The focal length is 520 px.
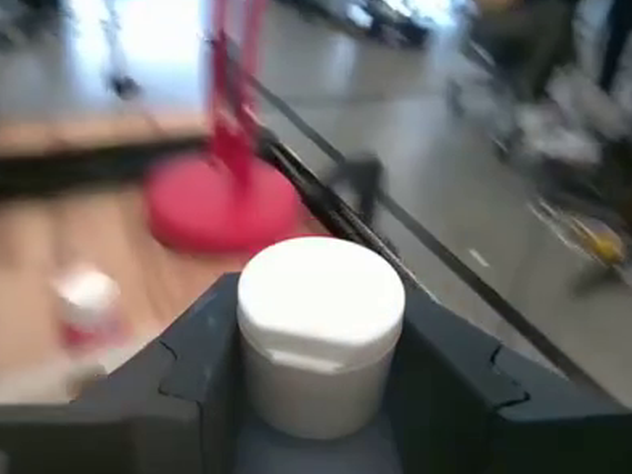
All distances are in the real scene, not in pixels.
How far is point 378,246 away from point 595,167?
230.8 centimetres

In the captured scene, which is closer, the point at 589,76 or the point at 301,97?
the point at 589,76

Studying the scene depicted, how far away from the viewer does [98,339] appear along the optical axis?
0.877 feet

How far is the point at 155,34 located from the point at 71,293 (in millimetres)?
4046

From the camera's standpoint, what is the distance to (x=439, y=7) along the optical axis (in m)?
4.30

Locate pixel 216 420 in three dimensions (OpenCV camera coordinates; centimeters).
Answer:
(-1.3, 2.4, 6.8)

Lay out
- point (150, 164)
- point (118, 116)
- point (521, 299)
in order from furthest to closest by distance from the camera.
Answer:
point (521, 299), point (118, 116), point (150, 164)

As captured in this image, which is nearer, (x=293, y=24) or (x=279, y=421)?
(x=279, y=421)

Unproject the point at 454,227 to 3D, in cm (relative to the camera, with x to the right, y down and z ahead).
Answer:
(55.0, -3.9, 214.7)

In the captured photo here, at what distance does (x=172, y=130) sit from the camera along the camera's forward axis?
601 mm

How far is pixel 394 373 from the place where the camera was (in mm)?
90

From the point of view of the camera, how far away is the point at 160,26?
12.890 ft

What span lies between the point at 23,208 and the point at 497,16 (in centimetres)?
300.2

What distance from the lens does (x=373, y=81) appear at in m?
3.54

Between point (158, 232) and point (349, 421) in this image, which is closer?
point (349, 421)

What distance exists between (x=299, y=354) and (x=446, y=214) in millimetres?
2215

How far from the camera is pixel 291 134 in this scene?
2730 millimetres

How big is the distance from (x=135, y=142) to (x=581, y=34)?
8.902 feet

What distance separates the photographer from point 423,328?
3.22 inches

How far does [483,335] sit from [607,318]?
77.61 inches

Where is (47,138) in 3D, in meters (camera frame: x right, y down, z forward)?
(-0.314, -0.115, 0.582)

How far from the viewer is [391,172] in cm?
248.0

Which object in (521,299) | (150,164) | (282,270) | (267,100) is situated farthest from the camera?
(267,100)
